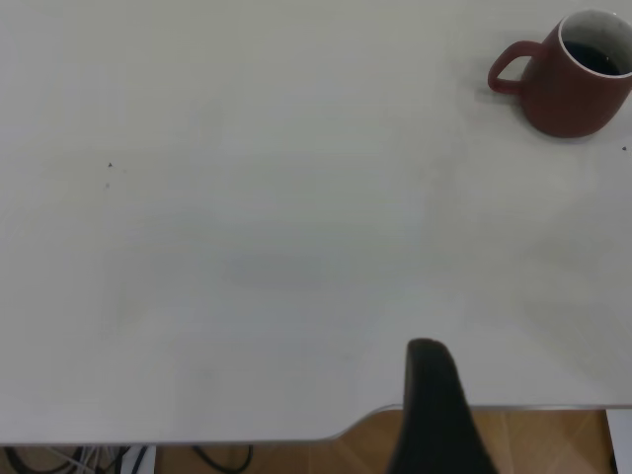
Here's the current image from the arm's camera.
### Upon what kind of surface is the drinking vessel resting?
A white tabletop

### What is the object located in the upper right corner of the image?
The object is a mug with a handle, containing a dark liquid.

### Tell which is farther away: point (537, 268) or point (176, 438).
Point (537, 268)

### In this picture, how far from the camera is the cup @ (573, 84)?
0.519 m

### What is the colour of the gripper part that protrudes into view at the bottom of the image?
The gripper part is black.

